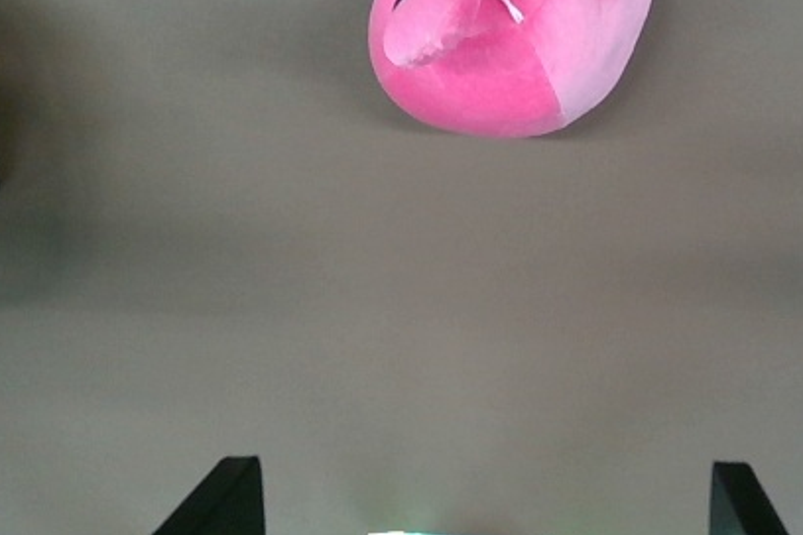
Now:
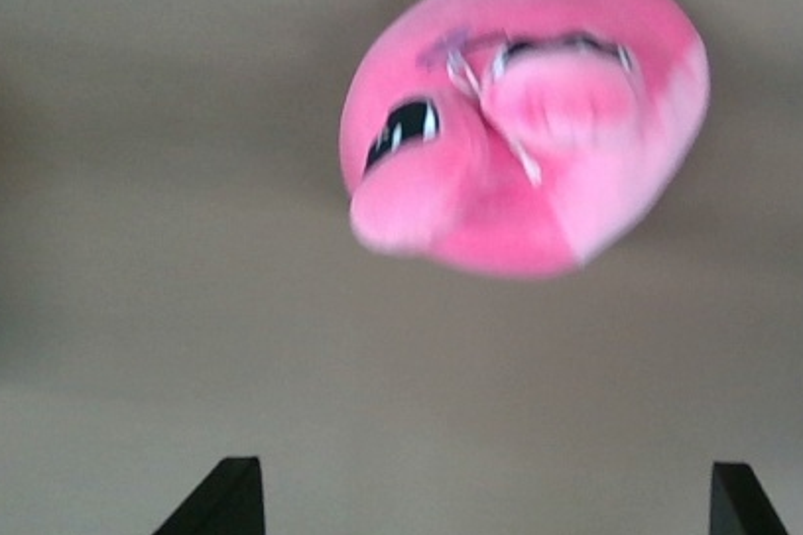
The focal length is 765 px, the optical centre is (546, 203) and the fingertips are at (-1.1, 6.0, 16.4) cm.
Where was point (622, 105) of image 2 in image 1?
out of view
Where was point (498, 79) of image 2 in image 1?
out of view
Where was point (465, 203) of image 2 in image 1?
[465, 23]
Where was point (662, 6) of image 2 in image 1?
out of view
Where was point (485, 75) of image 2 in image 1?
out of view
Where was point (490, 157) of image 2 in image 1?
[483, 4]
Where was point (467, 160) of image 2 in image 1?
out of view
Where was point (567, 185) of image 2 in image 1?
[544, 30]
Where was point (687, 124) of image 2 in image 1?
[639, 6]
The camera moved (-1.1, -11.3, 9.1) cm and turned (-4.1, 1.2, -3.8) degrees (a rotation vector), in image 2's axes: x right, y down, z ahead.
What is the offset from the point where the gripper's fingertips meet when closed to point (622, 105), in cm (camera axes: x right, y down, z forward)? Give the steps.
Same point in image 1: out of view, so can't triangulate
Depth ≈ 25.0 cm
Right of the camera = (x − centre x) × depth ÷ focal length = (622 − 546) × 25.0 ÷ 765 = 2.5 cm
Down from the camera = (y − centre y) × depth ÷ focal length = (105 − 203) × 25.0 ÷ 765 = -3.2 cm
From the fingertips = (right, down, depth) − fingertips = (2.5, -3.2, 25.0) − (-1.1, 6.0, 16.4) = (3.6, -9.2, 8.6) cm
Would the fingertips close on that exact spot? no
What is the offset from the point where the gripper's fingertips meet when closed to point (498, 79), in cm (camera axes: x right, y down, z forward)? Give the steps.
Same point in image 1: out of view, so can't triangulate
Depth ≈ 25.6 cm
Right of the camera = (x − centre x) × depth ÷ focal length = (498 − 546) × 25.6 ÷ 765 = -1.6 cm
Down from the camera = (y − centre y) × depth ÷ focal length = (79 − 203) × 25.6 ÷ 765 = -4.1 cm
From the fingertips = (right, down, depth) − fingertips = (-1.6, -4.1, 25.6) − (-1.1, 6.0, 16.4) = (-0.5, -10.1, 9.2) cm
Would the fingertips close on that exact spot? no
